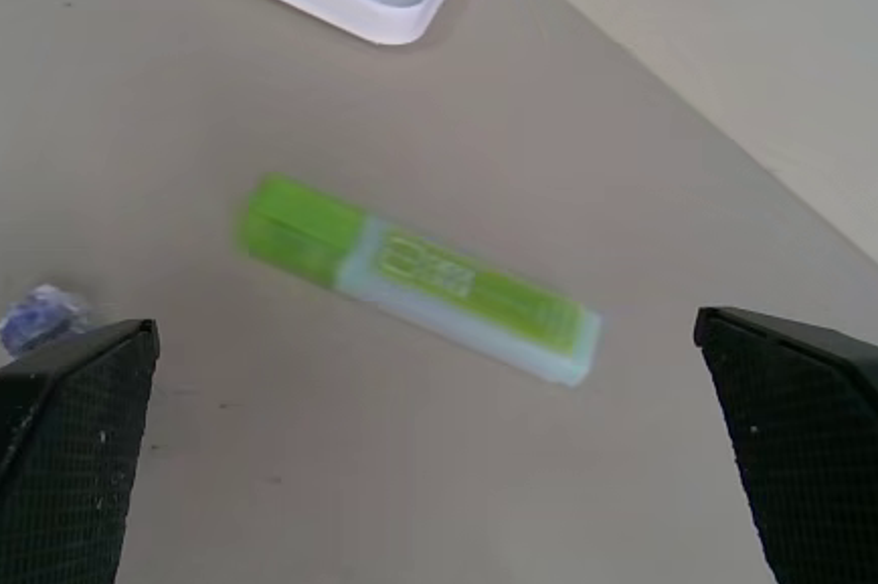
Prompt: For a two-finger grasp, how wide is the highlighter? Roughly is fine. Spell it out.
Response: two centimetres

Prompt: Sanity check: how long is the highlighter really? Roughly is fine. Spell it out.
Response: ten centimetres

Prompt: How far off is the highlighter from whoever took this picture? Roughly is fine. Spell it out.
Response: twenty-two centimetres

